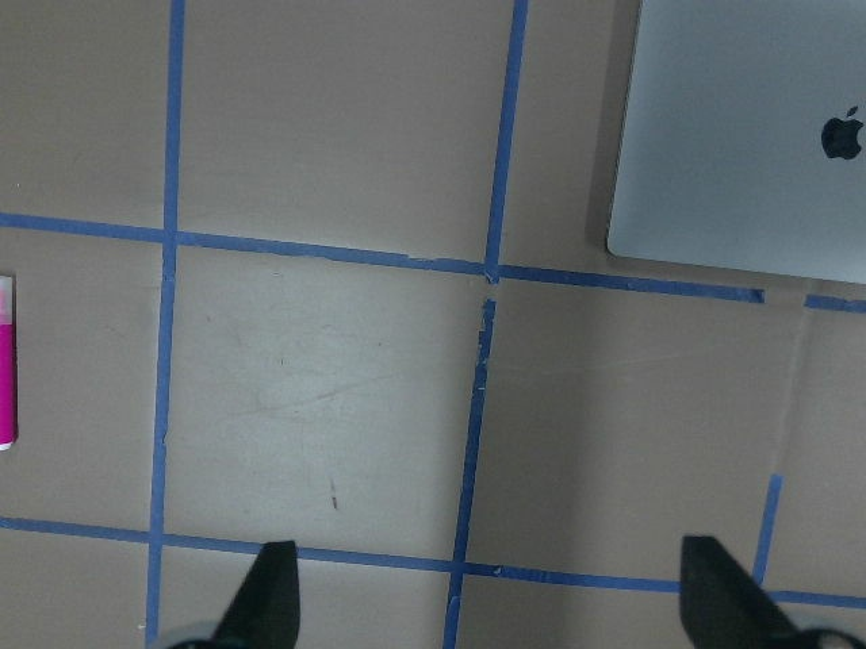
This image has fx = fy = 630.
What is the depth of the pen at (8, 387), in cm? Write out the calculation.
True span ≈ 13.1 cm
Edge pixels: (8, 277), (8, 448)
Apparent span = 448 - 277 = 171 px
Depth = focal length × true span / apparent span = 630 × 13.1 / 171 = 48.3 cm
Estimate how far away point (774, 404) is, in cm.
48.3
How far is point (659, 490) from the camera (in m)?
0.494
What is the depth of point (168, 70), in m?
0.449
